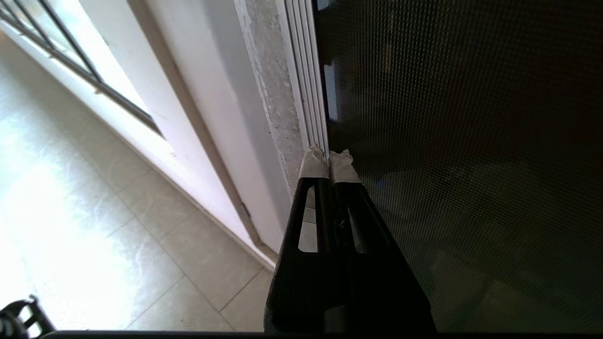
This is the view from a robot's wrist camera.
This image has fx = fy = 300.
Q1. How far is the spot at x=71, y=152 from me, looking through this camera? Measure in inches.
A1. ~99.5 inches

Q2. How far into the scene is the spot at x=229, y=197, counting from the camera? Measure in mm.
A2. ~1155 millimeters

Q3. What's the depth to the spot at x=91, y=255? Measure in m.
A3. ~1.781 meters

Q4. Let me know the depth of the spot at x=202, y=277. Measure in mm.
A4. ~1540 millimeters

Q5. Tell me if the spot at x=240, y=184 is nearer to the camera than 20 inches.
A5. No

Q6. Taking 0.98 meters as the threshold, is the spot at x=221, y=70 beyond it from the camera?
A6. No

